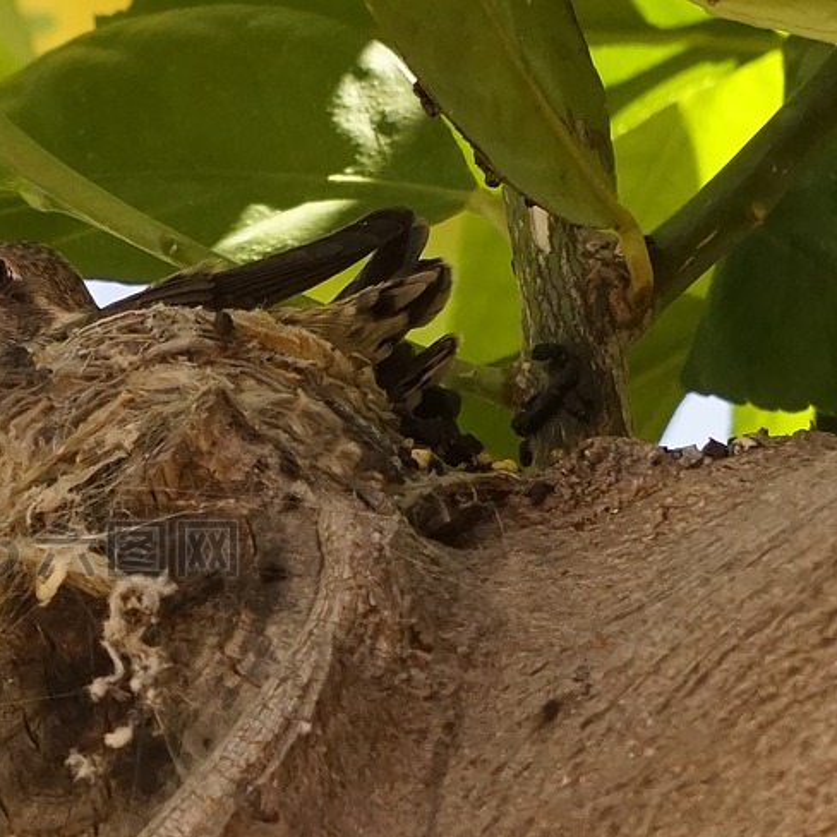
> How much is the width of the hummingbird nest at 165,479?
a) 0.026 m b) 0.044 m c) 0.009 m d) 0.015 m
b)
